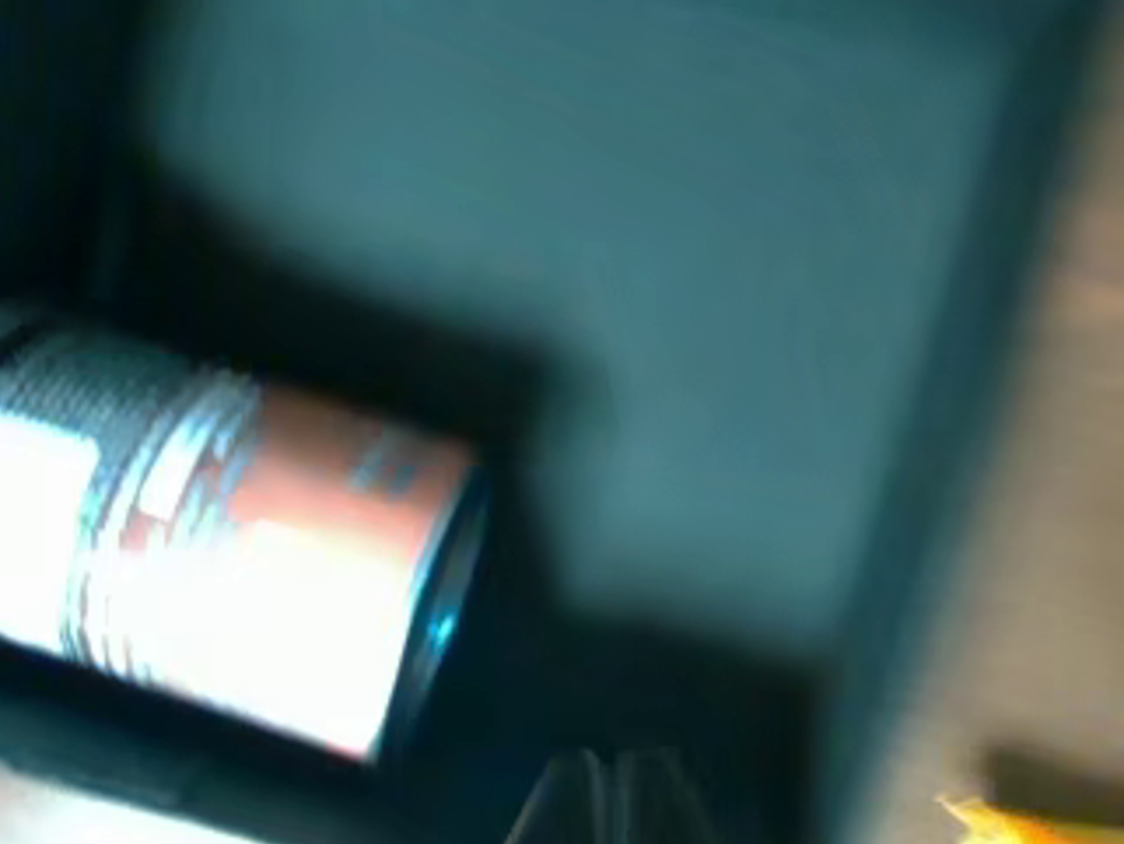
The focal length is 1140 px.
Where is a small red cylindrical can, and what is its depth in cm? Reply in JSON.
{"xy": [152, 513], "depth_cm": 20.8}
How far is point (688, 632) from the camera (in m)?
0.27
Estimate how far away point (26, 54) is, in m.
0.22
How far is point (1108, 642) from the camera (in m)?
0.27
